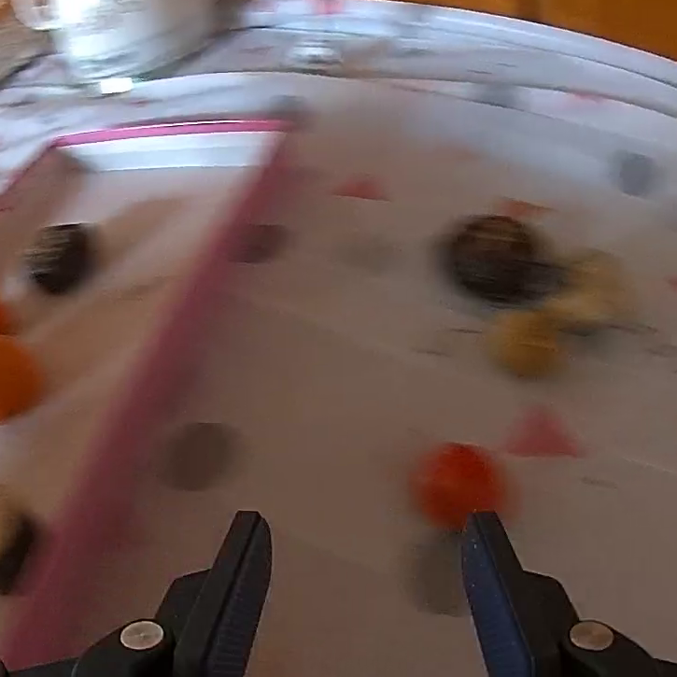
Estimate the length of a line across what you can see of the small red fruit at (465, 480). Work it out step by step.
Real size ~ 3.2 cm
Edge pixels: (415, 504), (500, 465)
Size in the image = sqrt((500 - 415)**2 + (504 - 465)**2) = 94 px
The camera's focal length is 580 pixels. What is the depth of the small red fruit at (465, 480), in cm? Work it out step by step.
Distance = focal length * real size / size in the image = 580 * 3.2 / 94 = 19.7 cm
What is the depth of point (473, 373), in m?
0.24
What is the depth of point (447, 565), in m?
0.19
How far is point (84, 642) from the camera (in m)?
0.17
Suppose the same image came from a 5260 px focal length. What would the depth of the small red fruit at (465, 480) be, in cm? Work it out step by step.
Distance = focal length * real size / size in the image = 5260 * 3.2 / 94 = 179.1 cm
